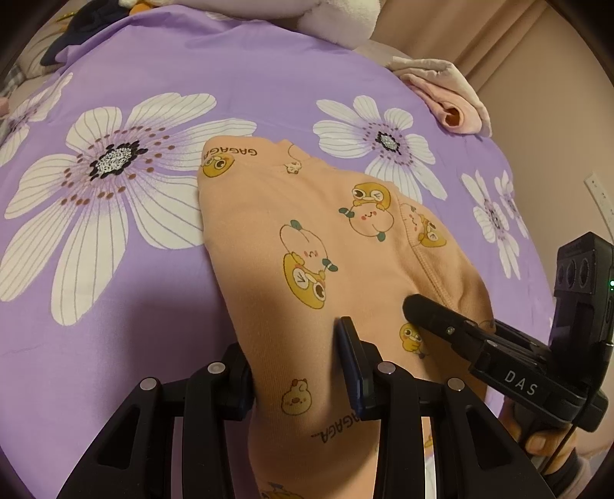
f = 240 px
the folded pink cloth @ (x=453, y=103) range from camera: 34.4 cm
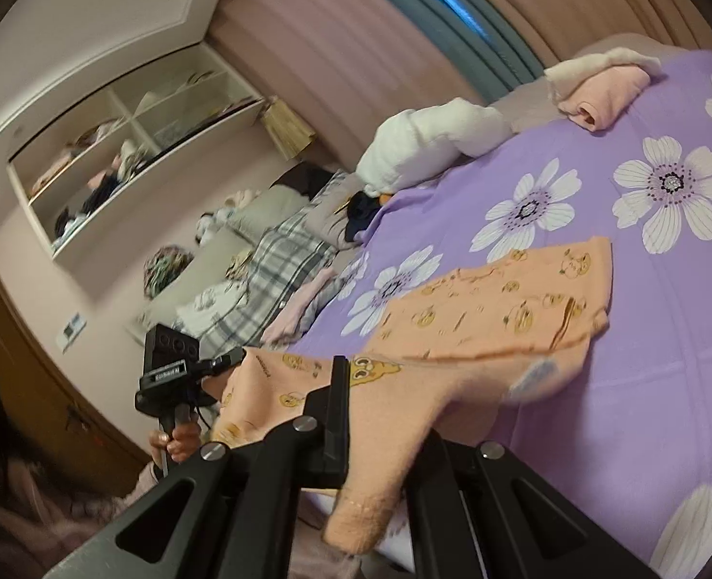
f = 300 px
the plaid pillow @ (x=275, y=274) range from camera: 111.0 cm
